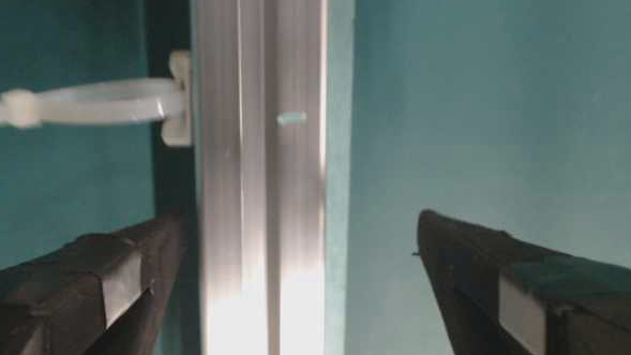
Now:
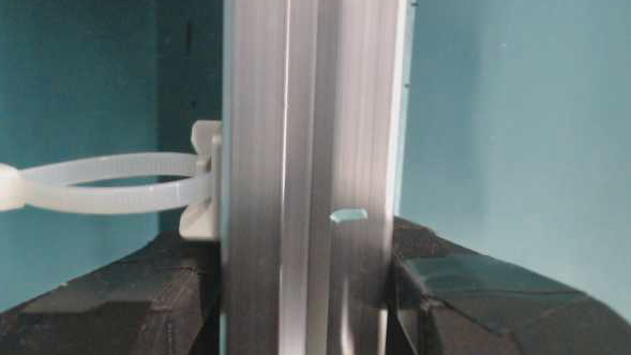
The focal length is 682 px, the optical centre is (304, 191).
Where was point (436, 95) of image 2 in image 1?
[386, 43]
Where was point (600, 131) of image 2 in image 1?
[530, 69]
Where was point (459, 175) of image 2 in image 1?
[409, 112]
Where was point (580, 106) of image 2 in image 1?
[511, 48]
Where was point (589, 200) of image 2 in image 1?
[524, 130]
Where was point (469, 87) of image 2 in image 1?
[414, 34]
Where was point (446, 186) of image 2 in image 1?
[398, 122]
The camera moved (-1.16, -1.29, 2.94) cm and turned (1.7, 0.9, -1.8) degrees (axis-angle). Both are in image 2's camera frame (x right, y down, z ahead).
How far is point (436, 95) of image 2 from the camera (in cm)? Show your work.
Match in image 1: (386, 43)
Lens distortion: small
Corrected for the turn = (386, 43) rotated by (-1.7, -0.9, 1.8) degrees = (379, 67)
Shift in x = 379 - 436 = -57 px
Pixels from centre = 379 - 304 = 75 px
Depth = (focal length * move right - pixels from centre * move ahead) / shift = (682 * (-1.16) - 75 * 2.94) / (-57) = (-791.12 - 220.5) / (-57) = -1011.62 / (-57) = 17.7 cm
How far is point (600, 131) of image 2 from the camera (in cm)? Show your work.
Match in image 1: (530, 69)
Lens distortion: small
Corrected for the turn = (530, 69) rotated by (-1.7, -0.9, 1.8) degrees = (521, 97)
Shift in x = 521 - 600 = -79 px
Pixels from centre = 521 - 304 = 217 px
Depth = (focal length * move right - pixels from centre * move ahead) / shift = (682 * (-1.16) - 217 * 2.94) / (-79) = (-791.12 - 637.98) / (-79) = -1429.1 / (-79) = 18.1 cm
